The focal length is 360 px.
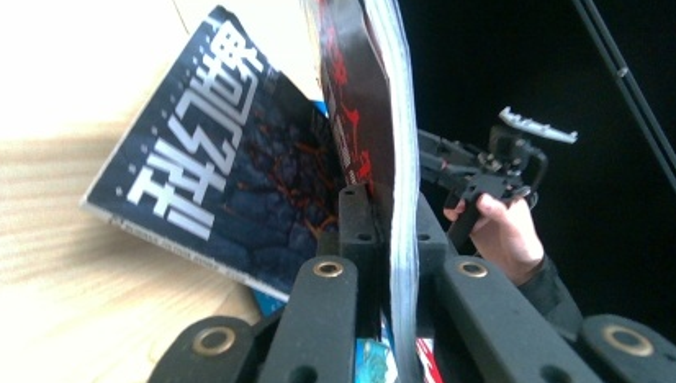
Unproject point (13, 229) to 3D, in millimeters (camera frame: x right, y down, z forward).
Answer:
(-144, 17, 157)

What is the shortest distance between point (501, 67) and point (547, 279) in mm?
931

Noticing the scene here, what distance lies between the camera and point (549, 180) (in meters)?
1.12

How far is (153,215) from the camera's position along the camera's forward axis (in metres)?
0.15

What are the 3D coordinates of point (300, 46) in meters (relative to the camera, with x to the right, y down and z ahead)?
(-0.051, -0.194, 0.475)

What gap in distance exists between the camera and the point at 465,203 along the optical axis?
1.204 ft

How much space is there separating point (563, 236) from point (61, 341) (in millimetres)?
1295

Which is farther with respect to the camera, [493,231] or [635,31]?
[635,31]

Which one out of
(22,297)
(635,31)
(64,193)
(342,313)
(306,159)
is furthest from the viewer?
(635,31)

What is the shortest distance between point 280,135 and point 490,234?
26.8 cm

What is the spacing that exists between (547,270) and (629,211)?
34.98 inches

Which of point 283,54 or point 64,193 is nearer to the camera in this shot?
point 64,193

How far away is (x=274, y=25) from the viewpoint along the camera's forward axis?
17.34 inches

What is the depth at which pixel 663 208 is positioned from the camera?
997mm

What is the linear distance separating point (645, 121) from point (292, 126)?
1134 millimetres

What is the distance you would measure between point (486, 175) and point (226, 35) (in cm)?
26.9

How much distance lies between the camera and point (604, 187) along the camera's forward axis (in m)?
1.05

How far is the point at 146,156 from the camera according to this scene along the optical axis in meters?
0.16

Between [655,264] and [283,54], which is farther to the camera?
[655,264]

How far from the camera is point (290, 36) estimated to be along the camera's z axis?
463 mm

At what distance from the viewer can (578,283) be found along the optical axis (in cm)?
113.7

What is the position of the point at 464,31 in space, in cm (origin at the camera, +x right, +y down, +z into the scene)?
(42.4, -53.7, 118.6)

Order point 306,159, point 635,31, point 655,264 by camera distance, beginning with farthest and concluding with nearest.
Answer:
point 655,264, point 635,31, point 306,159
